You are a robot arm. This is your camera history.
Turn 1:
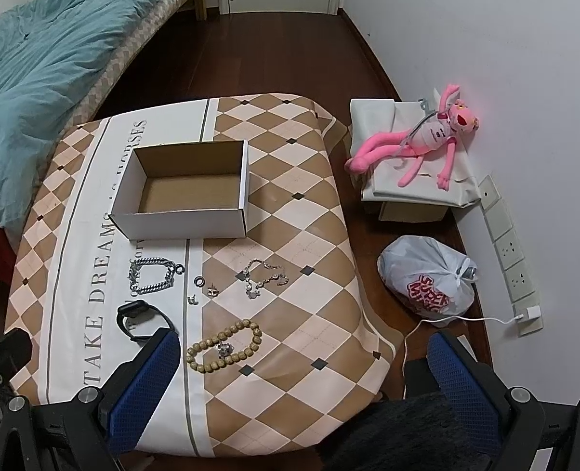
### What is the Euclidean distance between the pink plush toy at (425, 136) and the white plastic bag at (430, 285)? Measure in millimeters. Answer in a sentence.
From the pink plush toy at (425, 136) to the white plastic bag at (430, 285) it is 442 mm.

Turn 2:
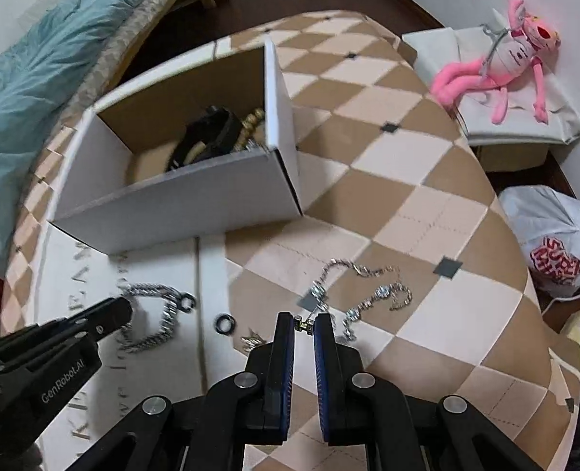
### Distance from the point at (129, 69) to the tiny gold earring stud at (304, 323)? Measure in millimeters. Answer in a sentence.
The tiny gold earring stud at (304, 323) and the point at (129, 69) sit about 1908 mm from each other.

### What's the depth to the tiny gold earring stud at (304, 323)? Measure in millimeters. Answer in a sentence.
Relative to the camera, the tiny gold earring stud at (304, 323) sits at a depth of 166 mm.

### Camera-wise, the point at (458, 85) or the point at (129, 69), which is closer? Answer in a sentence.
Of the point at (458, 85) and the point at (129, 69), the lower depth value goes to the point at (458, 85).

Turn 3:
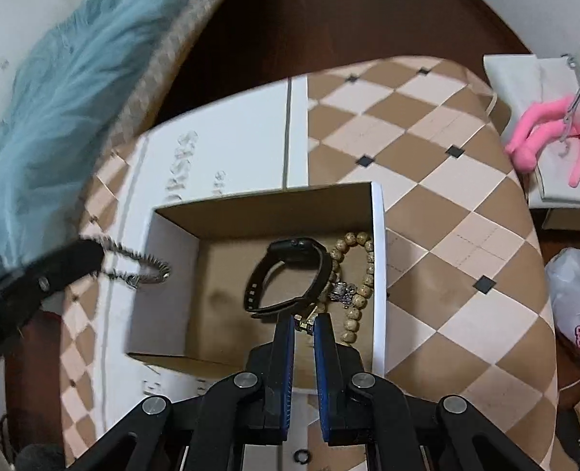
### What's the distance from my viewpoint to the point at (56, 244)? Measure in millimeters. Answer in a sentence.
The estimated depth of the point at (56, 244) from the camera is 345 mm.

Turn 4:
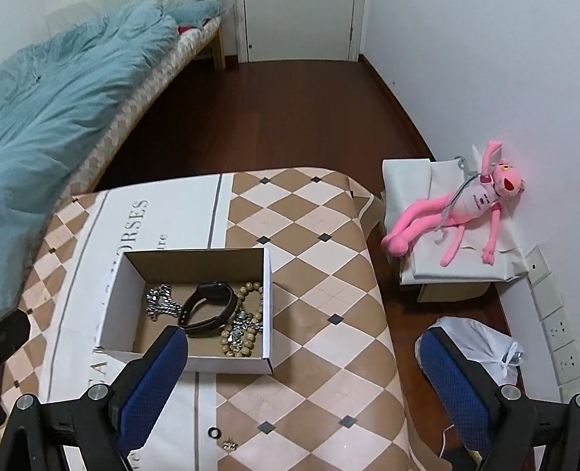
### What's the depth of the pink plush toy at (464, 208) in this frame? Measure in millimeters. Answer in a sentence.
Looking through the camera, the pink plush toy at (464, 208) is about 691 mm away.

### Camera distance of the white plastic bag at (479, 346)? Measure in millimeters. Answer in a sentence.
The camera is separated from the white plastic bag at (479, 346) by 554 mm.

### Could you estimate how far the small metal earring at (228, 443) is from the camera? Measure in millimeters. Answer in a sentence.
In this image, the depth of the small metal earring at (228, 443) is roughly 240 mm.

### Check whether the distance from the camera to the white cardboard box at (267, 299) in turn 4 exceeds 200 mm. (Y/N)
Y

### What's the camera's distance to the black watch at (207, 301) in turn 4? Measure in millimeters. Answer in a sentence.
In camera coordinates, the black watch at (207, 301) in turn 4 has a depth of 344 mm.

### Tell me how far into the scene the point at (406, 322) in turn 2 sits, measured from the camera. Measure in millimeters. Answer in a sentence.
Seen from the camera, the point at (406, 322) in turn 2 lies at a depth of 151 mm.

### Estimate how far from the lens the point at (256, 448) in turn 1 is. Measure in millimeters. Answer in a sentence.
From the lens, the point at (256, 448) in turn 1 is about 277 mm away.

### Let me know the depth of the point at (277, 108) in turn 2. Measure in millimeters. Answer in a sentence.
As far as I can tell, the point at (277, 108) in turn 2 is 148 mm from the camera.

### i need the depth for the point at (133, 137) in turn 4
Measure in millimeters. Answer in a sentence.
The image puts the point at (133, 137) in turn 4 at a depth of 1388 mm.

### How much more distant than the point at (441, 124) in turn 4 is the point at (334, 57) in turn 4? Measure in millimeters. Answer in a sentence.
The range offset of the point at (334, 57) in turn 4 beyond the point at (441, 124) in turn 4 is 979 mm.

